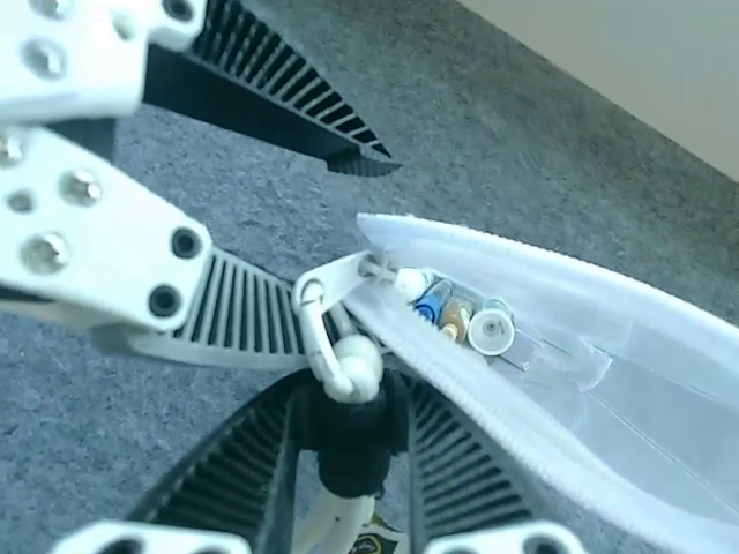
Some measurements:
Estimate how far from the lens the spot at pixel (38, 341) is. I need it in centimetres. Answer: Somewhere near 24.7 centimetres.
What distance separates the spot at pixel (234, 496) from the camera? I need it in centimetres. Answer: Approximately 8.4 centimetres.
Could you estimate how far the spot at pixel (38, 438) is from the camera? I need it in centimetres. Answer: Approximately 22.7 centimetres.
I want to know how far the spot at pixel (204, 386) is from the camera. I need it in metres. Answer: Maybe 0.255 metres.
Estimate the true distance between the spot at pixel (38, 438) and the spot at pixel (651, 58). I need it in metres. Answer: That's roughly 0.483 metres.
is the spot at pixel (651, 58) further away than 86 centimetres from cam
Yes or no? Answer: No
